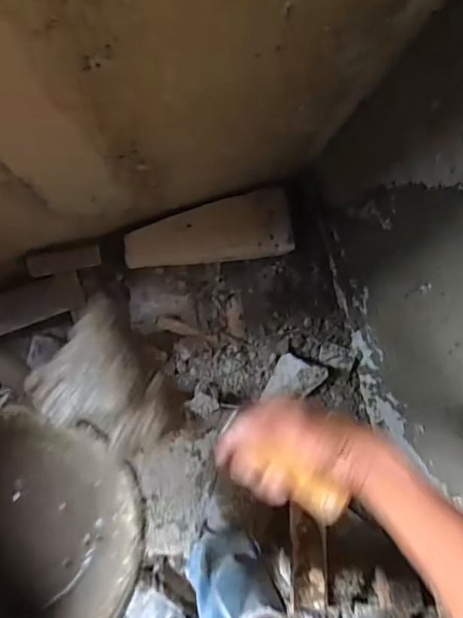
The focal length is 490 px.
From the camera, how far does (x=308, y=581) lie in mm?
1022

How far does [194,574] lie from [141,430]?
1.727ft

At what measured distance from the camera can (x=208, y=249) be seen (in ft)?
3.257

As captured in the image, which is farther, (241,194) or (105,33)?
(241,194)

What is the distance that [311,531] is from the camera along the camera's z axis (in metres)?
1.066

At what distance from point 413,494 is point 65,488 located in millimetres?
355

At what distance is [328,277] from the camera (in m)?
1.059

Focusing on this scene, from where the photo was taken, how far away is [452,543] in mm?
371

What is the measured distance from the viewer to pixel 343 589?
40.35 inches

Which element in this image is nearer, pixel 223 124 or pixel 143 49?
pixel 143 49

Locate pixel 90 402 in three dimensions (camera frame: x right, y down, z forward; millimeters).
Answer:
(-115, 76, 398)

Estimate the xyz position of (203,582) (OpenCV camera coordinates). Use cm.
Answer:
(-4.3, 42.0, 75.2)

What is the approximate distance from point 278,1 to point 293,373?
0.706m

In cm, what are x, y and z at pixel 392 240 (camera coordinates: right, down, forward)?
(25.6, -10.8, 77.6)

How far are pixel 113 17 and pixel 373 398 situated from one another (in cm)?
89.1

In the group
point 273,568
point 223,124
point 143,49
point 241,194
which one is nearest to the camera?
point 143,49

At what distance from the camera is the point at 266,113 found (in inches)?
26.42

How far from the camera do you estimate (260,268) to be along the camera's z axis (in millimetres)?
1037

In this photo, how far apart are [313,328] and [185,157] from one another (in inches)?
19.14

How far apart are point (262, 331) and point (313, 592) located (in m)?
0.550

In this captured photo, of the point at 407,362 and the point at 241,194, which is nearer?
the point at 407,362

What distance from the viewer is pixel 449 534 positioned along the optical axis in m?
0.374

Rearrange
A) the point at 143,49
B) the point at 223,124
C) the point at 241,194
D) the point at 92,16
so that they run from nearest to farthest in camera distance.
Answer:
the point at 92,16, the point at 143,49, the point at 223,124, the point at 241,194
